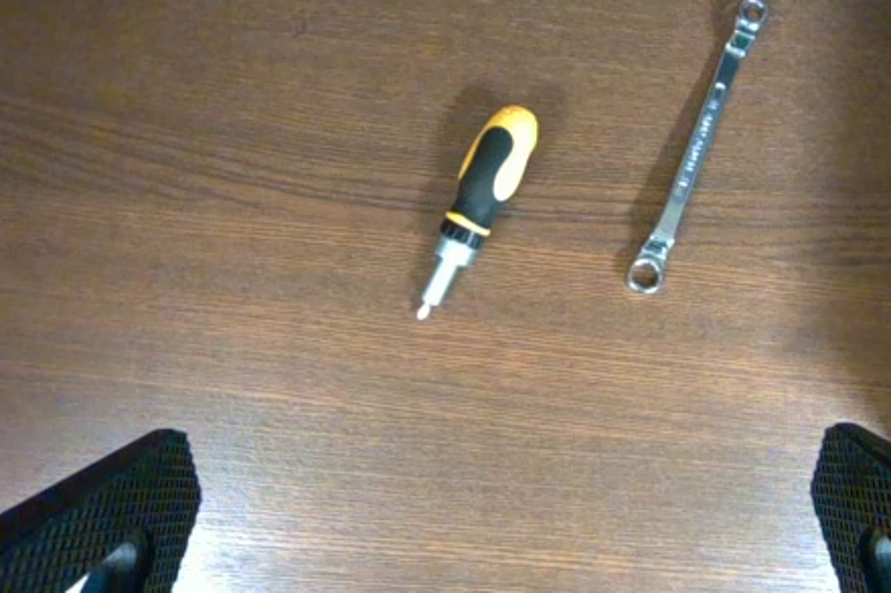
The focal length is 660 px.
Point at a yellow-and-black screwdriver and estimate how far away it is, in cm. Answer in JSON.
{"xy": [501, 148], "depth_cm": 32.5}
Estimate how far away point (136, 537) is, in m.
0.08
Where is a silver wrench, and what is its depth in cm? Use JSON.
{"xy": [644, 276], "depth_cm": 35.0}
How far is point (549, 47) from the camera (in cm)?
35.9
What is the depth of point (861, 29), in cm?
35.5
